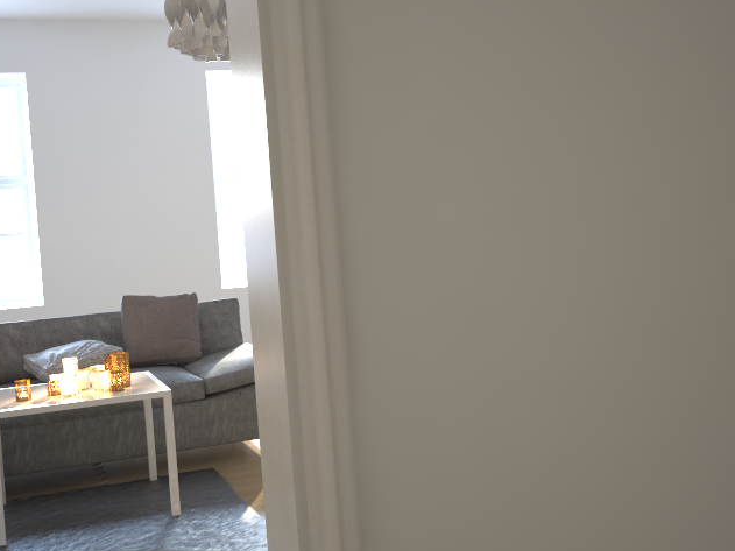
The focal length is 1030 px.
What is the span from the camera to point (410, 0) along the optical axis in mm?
1064

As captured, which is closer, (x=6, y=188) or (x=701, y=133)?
(x=701, y=133)

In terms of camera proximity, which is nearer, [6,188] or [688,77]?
[688,77]

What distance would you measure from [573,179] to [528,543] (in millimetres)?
400

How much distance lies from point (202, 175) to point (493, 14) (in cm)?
720

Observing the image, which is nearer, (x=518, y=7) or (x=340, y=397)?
(x=340, y=397)

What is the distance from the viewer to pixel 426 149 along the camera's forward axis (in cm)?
107

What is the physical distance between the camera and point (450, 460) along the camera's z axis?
109 centimetres

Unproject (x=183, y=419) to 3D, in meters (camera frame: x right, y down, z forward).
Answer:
(-0.87, 0.69, 5.02)

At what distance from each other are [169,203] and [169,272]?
529 millimetres

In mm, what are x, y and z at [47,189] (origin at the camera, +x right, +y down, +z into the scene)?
(-2353, -639, 7767)

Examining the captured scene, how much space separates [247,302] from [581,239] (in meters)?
7.24

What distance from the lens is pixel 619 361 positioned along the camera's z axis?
1.15 metres

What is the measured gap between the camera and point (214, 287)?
819 centimetres

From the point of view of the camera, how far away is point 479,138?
109 centimetres

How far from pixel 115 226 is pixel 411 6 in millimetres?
7137

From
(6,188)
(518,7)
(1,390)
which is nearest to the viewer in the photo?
(518,7)

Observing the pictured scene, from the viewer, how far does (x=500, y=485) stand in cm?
111

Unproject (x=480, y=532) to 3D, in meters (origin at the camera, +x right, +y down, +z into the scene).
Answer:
(0.12, 0.27, 1.10)

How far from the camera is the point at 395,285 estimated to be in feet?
3.49

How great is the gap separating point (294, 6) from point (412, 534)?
1.80 ft

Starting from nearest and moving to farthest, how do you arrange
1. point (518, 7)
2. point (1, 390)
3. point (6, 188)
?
point (518, 7), point (1, 390), point (6, 188)

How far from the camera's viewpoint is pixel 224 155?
27.7 feet
